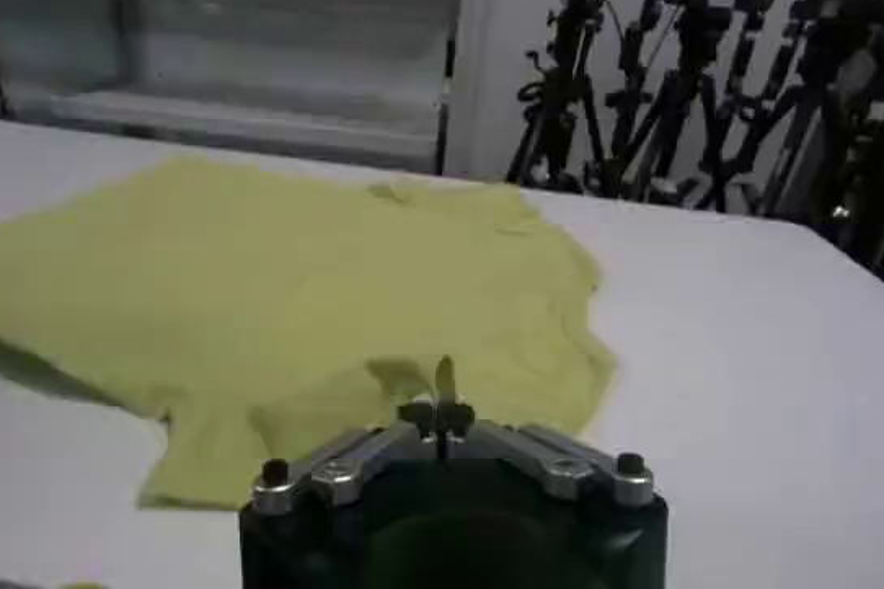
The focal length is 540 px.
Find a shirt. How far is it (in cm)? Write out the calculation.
Pixel: (286, 297)
Endpoints: (38, 370), (584, 248)
Apparent span = sqrt((584 - 38)^2 + (370 - 248)^2) = 559 px
Real span: about 44.5 cm
Distance = focal length * real span / apparent span = 540 * 44.5 / 559 = 43.0 cm
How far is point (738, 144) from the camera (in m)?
1.392
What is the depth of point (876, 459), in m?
0.304
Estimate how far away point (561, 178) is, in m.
1.176
